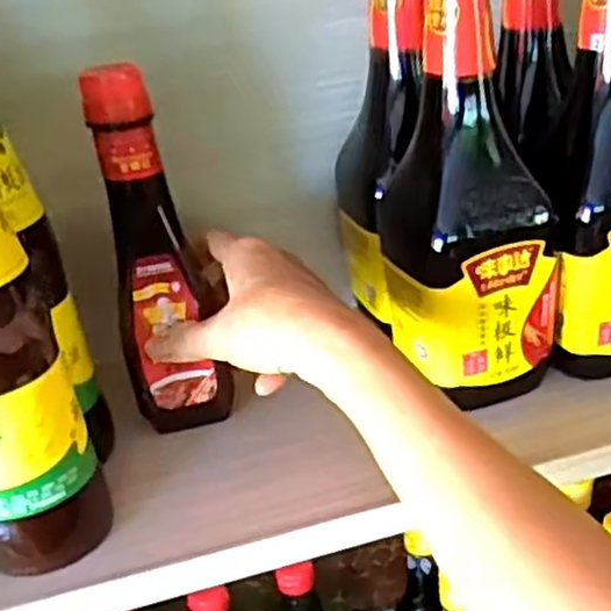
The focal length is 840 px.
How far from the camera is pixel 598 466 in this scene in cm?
44.6

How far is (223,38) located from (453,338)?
238 mm

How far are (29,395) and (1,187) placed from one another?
10.4 centimetres

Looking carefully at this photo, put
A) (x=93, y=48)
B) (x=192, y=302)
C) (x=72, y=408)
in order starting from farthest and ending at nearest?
(x=93, y=48), (x=192, y=302), (x=72, y=408)

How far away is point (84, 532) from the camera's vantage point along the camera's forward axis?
16.10 inches

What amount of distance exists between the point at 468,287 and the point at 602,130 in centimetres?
11.1

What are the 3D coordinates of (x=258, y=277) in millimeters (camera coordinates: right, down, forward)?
(-22, -13, 419)

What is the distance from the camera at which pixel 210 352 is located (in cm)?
43.4

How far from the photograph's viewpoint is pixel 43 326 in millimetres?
385

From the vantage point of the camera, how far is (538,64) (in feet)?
1.761

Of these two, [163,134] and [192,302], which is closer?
[192,302]

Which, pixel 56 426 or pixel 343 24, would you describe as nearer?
pixel 56 426

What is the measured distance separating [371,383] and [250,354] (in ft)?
0.246

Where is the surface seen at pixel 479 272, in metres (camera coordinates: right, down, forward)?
(0.091, -0.017, 0.439)

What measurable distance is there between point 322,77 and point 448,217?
0.176 m

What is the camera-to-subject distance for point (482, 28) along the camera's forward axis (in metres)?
0.432

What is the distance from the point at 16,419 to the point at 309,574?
335 millimetres

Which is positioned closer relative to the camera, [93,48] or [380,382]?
[380,382]

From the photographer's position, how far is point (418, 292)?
45.8cm

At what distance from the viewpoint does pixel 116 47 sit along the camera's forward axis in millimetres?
529

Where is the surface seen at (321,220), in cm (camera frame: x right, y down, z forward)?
(1.2, -5.6, 58.2)

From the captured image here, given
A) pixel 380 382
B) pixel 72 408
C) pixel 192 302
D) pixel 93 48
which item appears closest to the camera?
pixel 380 382

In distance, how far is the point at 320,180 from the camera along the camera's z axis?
577 mm
